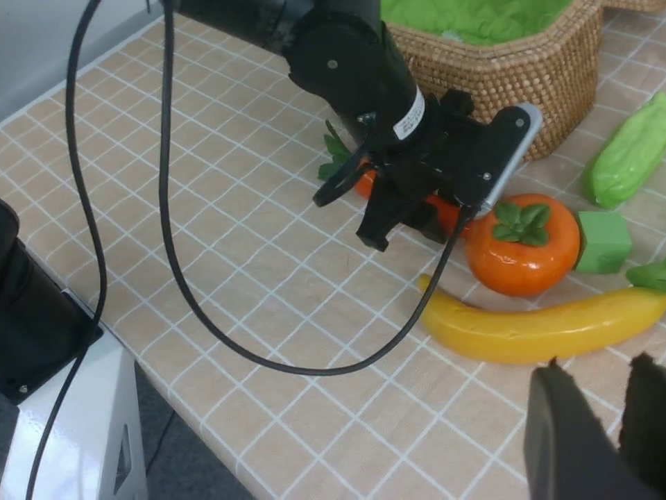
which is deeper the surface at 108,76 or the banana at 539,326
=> the surface at 108,76
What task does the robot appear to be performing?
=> A black robotic gripper appears to be picking up a red item from the tabletop.
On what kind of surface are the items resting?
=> A tan surface with a white grid pattern
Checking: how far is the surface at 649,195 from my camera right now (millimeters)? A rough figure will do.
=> about 543 millimeters
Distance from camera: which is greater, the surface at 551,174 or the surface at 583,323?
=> the surface at 551,174
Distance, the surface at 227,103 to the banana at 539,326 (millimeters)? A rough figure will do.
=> about 504 millimeters
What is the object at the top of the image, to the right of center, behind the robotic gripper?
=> It is a woven wicker basket with a green interior.
